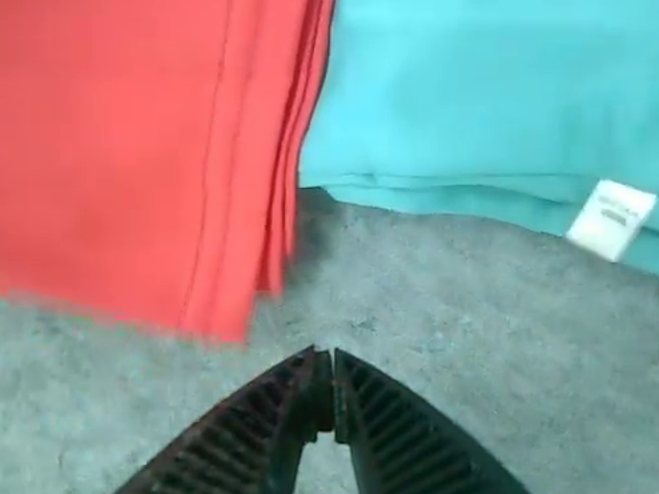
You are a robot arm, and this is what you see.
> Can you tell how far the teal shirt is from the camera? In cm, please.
13.6
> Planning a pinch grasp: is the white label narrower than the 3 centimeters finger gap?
yes
